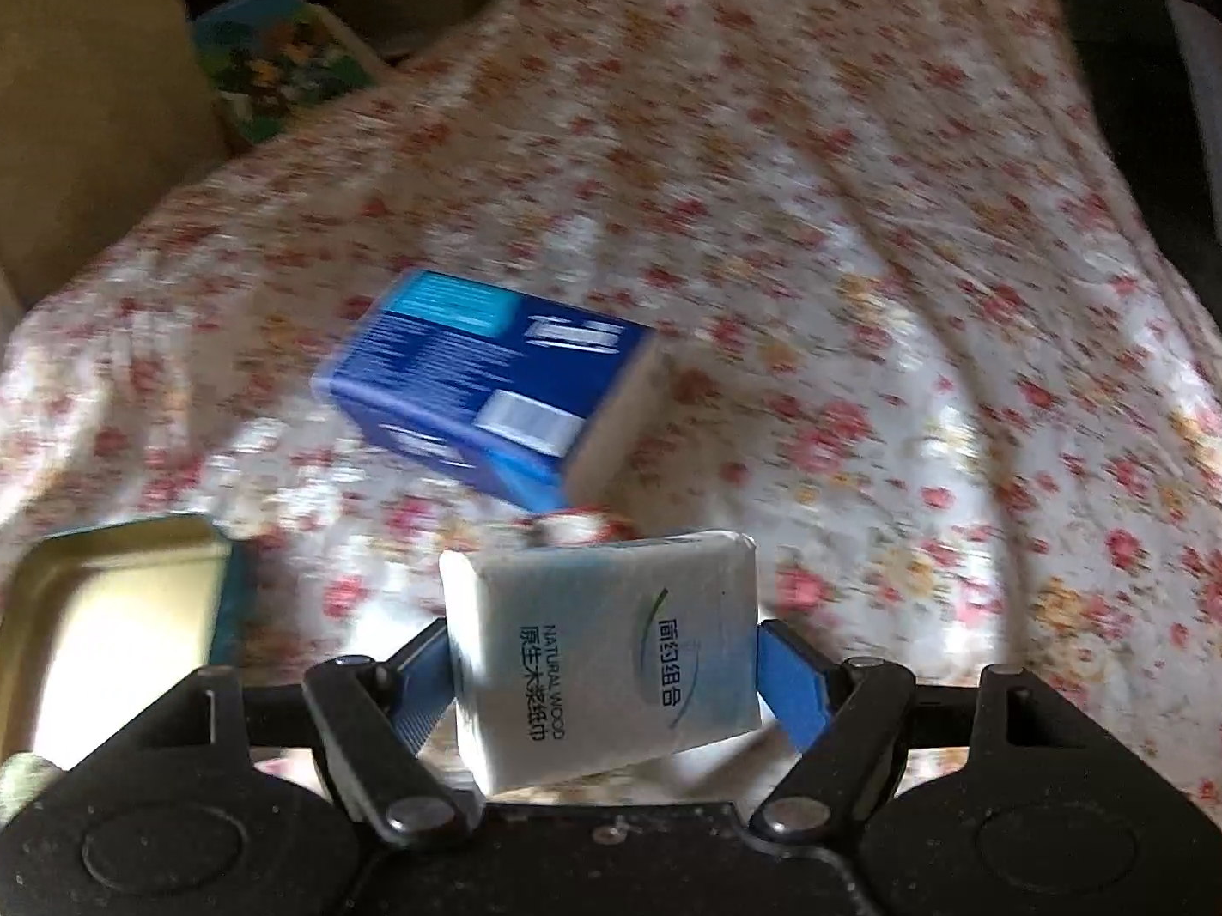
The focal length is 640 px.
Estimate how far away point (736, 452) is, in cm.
30.1
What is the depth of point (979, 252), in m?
0.387
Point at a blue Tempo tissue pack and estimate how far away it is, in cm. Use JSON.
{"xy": [526, 398], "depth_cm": 26.5}
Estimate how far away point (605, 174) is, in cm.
46.8
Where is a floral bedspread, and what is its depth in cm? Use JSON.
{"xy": [808, 142], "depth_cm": 48.8}
